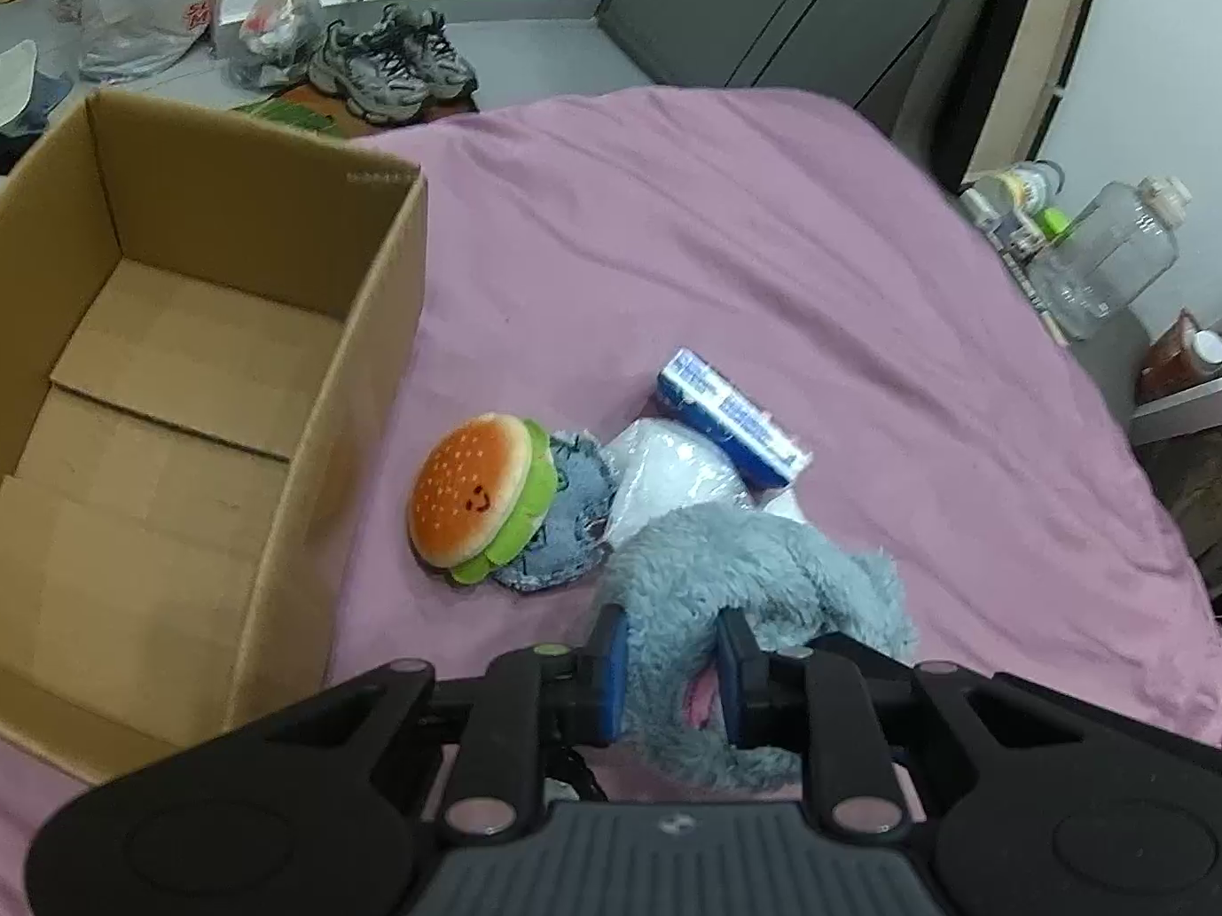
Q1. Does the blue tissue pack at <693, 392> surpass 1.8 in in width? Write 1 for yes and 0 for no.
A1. 0

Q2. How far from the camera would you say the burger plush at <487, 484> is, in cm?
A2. 20.7 cm

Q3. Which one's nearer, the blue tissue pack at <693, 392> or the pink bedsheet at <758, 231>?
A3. the blue tissue pack

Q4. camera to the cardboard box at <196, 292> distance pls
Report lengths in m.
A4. 0.217 m

